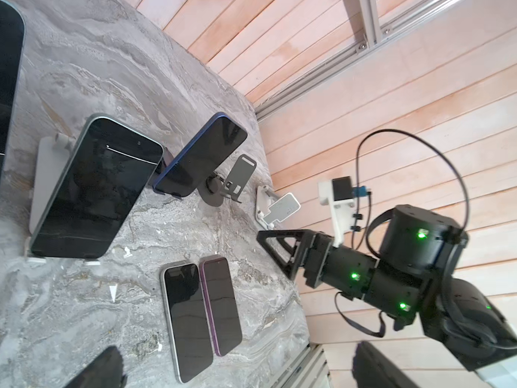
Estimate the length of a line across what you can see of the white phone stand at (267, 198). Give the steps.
Real span: about 11.5 cm
Edges: (258, 186), (284, 220)
Apparent span = sqrt((284 - 258)^2 + (220 - 186)^2) = 43 px
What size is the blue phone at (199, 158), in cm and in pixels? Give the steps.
Real span: about 14.4 cm
Edges: (168, 193), (234, 122)
Apparent span = sqrt((234 - 168)^2 + (193 - 122)^2) = 97 px
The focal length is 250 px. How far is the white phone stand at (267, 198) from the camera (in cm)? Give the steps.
Depth = focal length * real span / apparent span = 250 * 11.5 / 43 = 66.9 cm
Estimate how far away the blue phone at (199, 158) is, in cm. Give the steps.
Depth = focal length * real span / apparent span = 250 * 14.4 / 97 = 37.1 cm
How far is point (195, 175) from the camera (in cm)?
38.6
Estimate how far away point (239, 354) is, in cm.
45.4
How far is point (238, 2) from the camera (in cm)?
52.9
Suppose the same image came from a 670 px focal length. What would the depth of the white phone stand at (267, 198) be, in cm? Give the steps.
Depth = focal length * real span / apparent span = 670 * 11.5 / 43 = 179.2 cm
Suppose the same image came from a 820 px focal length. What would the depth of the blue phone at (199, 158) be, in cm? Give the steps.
Depth = focal length * real span / apparent span = 820 * 14.4 / 97 = 121.7 cm
